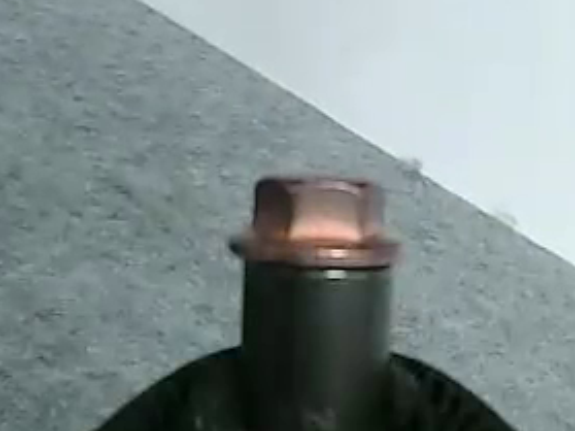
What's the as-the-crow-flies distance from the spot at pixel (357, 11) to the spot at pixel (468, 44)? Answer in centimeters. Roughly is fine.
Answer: 7
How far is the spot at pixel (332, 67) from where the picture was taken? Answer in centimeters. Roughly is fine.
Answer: 55
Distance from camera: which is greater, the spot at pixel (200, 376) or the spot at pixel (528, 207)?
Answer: spot at pixel (528, 207)
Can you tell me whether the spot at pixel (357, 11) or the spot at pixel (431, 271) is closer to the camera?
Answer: spot at pixel (431, 271)
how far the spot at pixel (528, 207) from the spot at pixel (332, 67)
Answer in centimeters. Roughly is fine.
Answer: 15
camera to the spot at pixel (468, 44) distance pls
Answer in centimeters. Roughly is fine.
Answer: 50
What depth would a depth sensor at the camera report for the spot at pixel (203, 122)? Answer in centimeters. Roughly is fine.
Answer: 50
